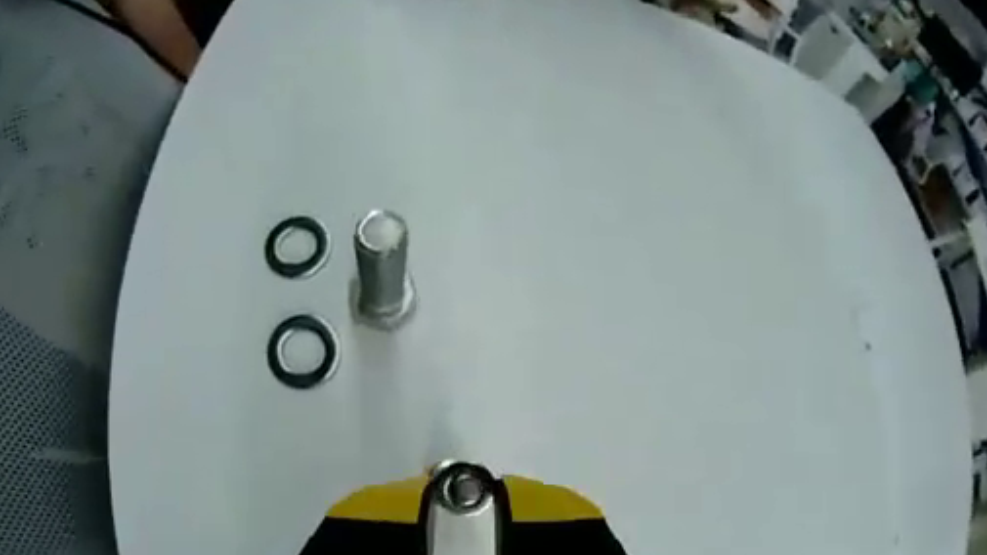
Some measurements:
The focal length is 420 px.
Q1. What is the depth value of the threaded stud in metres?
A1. 0.148 meters.

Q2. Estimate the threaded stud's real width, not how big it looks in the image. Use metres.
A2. 0.020 meters.

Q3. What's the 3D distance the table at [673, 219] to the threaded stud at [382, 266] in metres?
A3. 0.213 meters.

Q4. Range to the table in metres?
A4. 0.254 meters.

